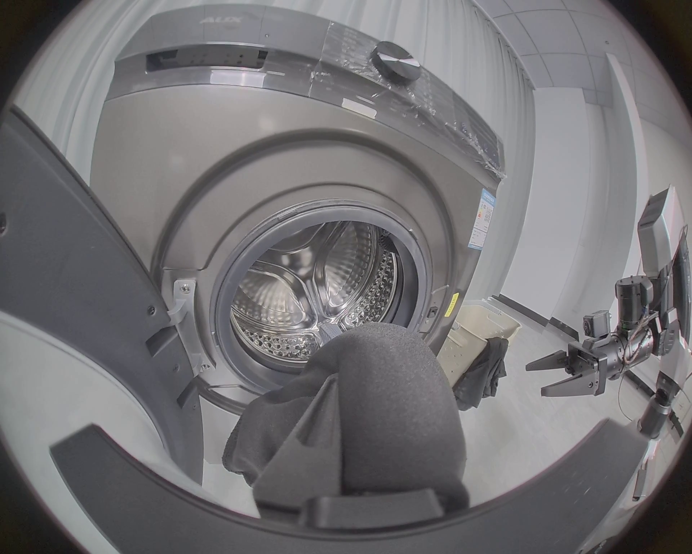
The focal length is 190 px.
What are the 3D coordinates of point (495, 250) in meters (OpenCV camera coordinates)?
(1.415, -0.251, 1.464)

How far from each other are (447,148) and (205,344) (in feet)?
1.311

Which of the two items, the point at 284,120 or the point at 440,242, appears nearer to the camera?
the point at 284,120

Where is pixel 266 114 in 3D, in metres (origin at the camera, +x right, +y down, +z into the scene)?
(-0.068, -0.140, 0.122)

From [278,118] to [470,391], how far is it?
29.95 inches

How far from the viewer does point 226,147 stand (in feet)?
0.402

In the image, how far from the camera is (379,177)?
0.198 m

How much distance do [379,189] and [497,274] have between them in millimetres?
2204

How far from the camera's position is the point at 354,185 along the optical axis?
0.632ft

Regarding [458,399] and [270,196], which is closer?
[270,196]

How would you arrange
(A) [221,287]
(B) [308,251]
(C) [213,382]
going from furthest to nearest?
(B) [308,251]
(C) [213,382]
(A) [221,287]

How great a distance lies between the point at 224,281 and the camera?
0.170 metres

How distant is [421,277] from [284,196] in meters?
0.229

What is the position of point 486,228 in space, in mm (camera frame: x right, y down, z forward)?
(280, -97, 311)

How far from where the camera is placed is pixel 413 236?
0.245 m

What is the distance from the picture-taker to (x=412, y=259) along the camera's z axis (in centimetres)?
26.7

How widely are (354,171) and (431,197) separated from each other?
11.8cm

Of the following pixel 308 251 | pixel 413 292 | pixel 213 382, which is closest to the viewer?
pixel 213 382

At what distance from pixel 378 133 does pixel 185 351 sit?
296 mm

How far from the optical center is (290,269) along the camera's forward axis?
0.502 m

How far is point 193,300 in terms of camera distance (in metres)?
0.163

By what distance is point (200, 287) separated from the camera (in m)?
0.165

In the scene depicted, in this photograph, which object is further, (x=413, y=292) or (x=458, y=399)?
(x=458, y=399)
